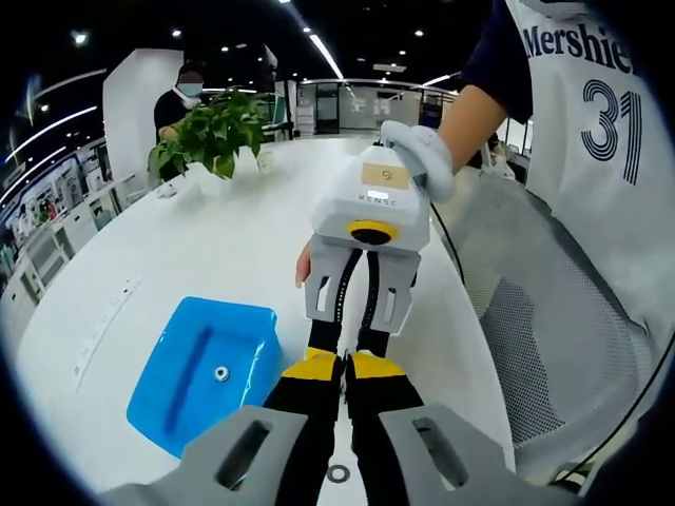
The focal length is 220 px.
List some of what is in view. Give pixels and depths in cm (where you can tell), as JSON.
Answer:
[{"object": "grey mesh chair", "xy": [538, 327]}, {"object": "leafy green potted plant", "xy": [211, 132], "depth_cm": 44.1}]

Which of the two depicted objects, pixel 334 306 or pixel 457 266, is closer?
pixel 334 306

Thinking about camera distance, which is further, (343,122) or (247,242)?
(343,122)

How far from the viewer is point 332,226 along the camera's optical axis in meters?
0.129

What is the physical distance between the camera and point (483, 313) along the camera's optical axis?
278mm

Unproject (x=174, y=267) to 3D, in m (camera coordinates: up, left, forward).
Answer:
(-0.023, 0.313, 0.330)

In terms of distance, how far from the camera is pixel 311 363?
0.099 m

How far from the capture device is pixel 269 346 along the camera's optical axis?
19.0 centimetres

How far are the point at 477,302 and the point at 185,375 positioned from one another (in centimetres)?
41.0

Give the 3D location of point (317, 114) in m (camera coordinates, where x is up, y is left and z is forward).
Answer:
(4.112, 0.703, 5.573)

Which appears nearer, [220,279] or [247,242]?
[220,279]

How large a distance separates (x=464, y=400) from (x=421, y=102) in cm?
692.0

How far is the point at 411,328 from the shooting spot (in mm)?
248

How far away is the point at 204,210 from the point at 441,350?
0.635 m

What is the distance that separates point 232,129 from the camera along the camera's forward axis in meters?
0.492

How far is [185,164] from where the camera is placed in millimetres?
531

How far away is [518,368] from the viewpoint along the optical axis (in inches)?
7.06

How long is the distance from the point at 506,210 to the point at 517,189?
0.042 m
